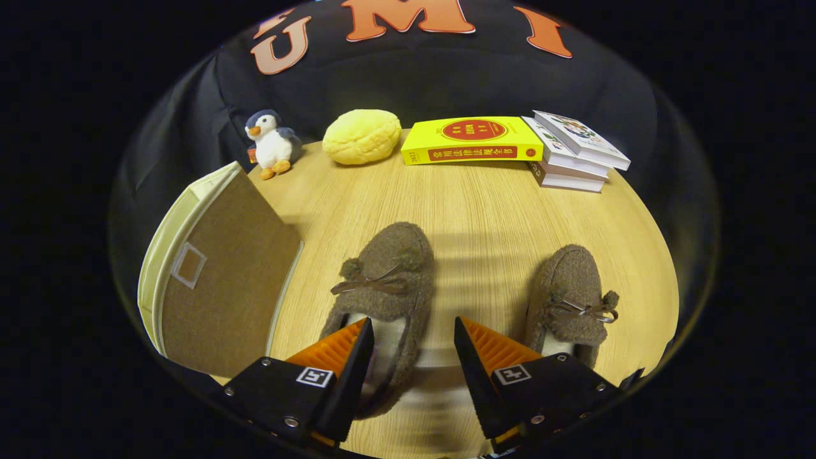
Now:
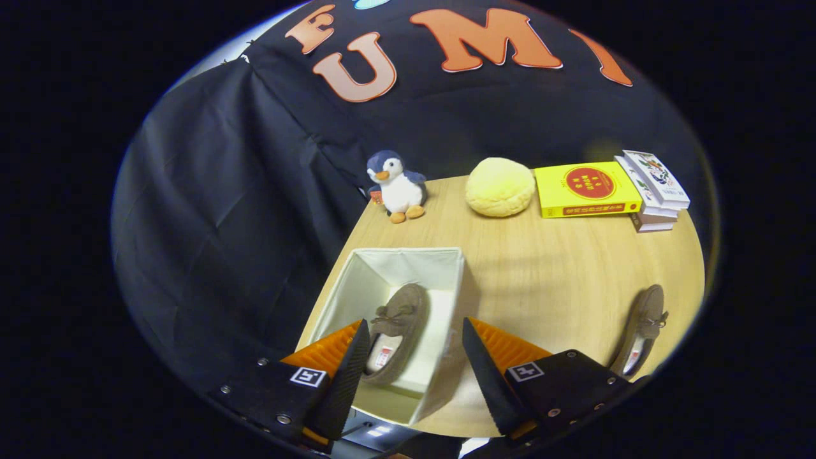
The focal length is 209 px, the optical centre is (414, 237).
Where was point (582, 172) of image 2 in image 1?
[469, 122]
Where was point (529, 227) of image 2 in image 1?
[386, 174]
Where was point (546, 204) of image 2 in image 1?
[407, 147]
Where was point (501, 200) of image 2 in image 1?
[350, 141]
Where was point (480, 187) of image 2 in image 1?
[332, 131]
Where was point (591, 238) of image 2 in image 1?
[466, 183]
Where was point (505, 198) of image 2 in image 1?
[354, 139]
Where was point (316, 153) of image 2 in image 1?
[227, 122]
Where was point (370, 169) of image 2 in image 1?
[246, 127]
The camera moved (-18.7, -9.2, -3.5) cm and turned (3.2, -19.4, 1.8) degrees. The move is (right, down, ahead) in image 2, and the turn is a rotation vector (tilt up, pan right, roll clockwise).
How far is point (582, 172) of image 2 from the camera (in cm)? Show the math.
Match in image 1: (469, 122)
Lens distortion: too large to triangulate
Depth ≈ 38.3 cm
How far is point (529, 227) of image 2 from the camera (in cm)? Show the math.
Match in image 1: (386, 174)
Lens distortion: too large to triangulate
Depth ≈ 42.4 cm
